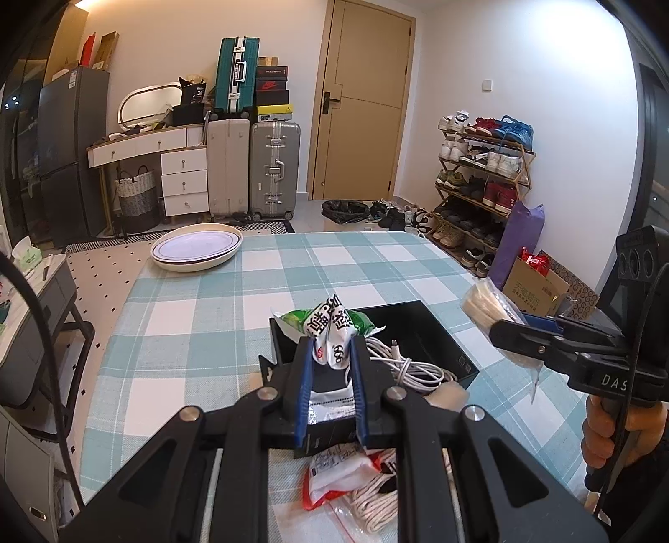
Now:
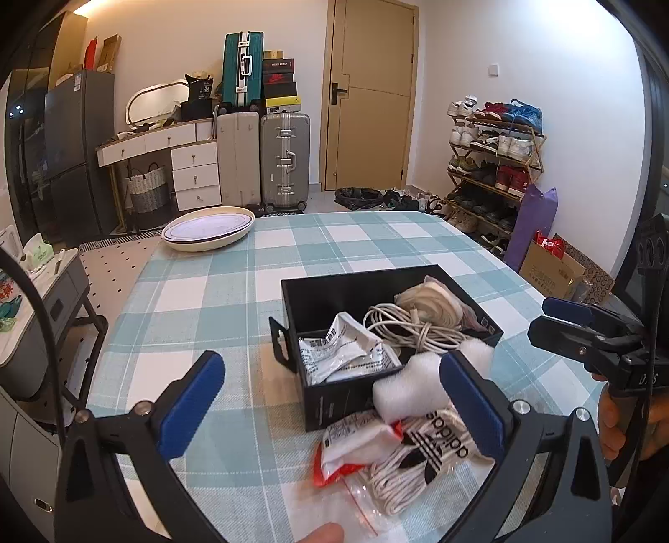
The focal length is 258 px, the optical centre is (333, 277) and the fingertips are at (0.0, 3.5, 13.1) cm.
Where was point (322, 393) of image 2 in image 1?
[310, 430]
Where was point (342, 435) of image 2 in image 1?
[328, 465]
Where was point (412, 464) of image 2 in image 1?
[390, 490]
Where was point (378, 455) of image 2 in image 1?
[359, 483]
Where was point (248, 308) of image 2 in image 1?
[237, 336]
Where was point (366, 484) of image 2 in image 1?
[349, 505]
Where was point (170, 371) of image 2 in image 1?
[165, 399]
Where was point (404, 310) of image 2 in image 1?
[386, 346]
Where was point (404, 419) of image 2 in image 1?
[382, 451]
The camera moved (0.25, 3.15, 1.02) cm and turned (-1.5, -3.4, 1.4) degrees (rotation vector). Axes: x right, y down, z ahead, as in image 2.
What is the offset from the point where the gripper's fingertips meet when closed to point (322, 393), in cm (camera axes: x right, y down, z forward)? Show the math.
Same point in image 1: (310, 430)
Lens distortion: too large to triangulate
Estimated depth ≈ 15.1 cm
Right of the camera ≈ -0.7 cm
Down from the camera ≈ 7.3 cm
From the fingertips = (right, down, depth) − fingertips = (-0.7, 7.3, 15.1) − (0.0, 3.5, 13.1) = (-0.7, 3.8, 2.0) cm
Between the fingers? no
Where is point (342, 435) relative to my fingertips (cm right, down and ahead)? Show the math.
Same point in image 1: (328, 465)
Lens distortion: too large to triangulate
Estimated depth ≈ 14.8 cm
Right of the camera ≈ 0.6 cm
Down from the camera ≈ 10.5 cm
From the fingertips = (right, down, depth) − fingertips = (0.6, 10.5, 14.8) − (0.0, 3.5, 13.1) = (0.6, 7.0, 1.7) cm
Between the fingers? no
